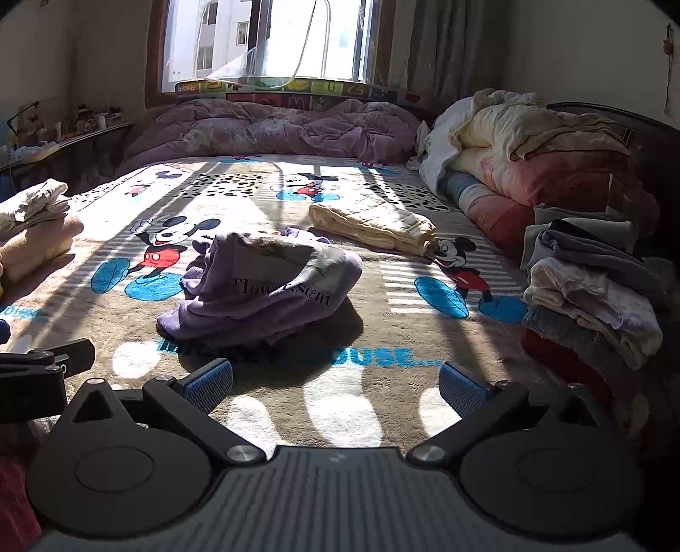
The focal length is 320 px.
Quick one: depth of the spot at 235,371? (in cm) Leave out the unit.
35
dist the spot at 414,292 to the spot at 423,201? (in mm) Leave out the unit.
541
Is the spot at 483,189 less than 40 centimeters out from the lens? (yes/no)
No
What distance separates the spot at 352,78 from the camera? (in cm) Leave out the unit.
162
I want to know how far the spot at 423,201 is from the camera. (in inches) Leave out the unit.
38
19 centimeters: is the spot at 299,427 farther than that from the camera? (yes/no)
Yes
